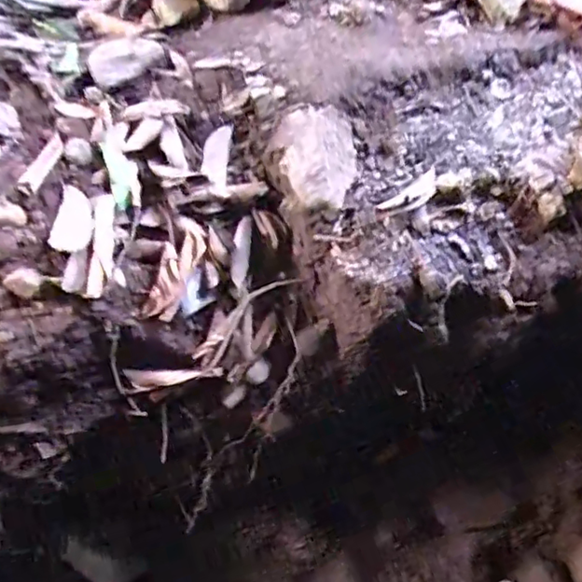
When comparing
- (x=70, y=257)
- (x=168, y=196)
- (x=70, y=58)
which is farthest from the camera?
(x=70, y=58)

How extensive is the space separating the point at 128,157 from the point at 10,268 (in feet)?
0.666

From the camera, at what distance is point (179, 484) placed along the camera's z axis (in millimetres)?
822

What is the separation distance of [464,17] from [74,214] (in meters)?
0.617

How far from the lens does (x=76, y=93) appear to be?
31.95 inches

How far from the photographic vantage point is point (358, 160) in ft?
2.463

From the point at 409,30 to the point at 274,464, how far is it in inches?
25.99

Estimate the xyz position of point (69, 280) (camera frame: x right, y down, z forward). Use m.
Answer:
(-0.242, -0.011, 0.658)

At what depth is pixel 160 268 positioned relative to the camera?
0.717m

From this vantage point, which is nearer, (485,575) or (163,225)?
(163,225)

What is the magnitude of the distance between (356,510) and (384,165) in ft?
1.966

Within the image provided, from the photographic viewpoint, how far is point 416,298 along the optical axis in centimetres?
71.9

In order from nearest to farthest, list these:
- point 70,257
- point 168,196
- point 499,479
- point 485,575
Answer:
point 70,257 < point 168,196 < point 499,479 < point 485,575

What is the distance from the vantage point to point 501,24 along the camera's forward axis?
0.857 meters

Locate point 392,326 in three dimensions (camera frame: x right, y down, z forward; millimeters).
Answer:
(129, 46, 746)

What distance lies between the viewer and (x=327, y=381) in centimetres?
79.0

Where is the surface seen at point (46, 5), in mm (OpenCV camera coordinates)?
(-350, -409, 865)

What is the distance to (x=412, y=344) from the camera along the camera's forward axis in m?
0.787

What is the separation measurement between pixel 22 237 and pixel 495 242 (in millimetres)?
578

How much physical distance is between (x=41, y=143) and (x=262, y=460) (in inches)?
20.27

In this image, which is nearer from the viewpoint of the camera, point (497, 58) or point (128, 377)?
point (128, 377)

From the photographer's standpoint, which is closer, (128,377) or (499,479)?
(128,377)

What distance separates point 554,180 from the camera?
75.8 centimetres
